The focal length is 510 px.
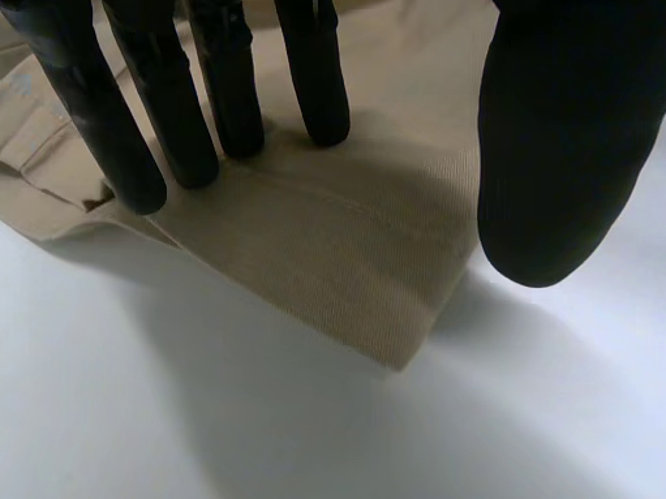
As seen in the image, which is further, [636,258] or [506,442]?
[636,258]

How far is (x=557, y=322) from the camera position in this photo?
0.203 metres

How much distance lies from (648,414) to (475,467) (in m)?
0.064

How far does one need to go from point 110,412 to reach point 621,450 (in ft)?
0.608

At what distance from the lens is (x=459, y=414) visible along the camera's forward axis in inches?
7.32

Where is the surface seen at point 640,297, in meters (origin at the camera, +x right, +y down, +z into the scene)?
(0.121, 0.019, 0.208)

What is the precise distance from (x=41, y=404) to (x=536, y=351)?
19.6 cm

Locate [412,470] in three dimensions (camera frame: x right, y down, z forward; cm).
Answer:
(2.7, 7.6, 17.7)

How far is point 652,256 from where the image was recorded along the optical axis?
218 millimetres

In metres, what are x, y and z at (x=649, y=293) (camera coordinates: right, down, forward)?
(0.125, 0.018, 0.209)

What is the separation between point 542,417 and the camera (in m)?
0.183

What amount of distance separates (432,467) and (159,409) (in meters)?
0.104

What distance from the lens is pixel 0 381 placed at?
206mm

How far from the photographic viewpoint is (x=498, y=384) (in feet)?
0.626

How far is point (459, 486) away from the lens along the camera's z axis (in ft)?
0.566

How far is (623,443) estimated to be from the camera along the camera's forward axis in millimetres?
177

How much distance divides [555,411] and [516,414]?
0.045ft

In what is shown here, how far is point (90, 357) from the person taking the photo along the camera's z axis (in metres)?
0.211
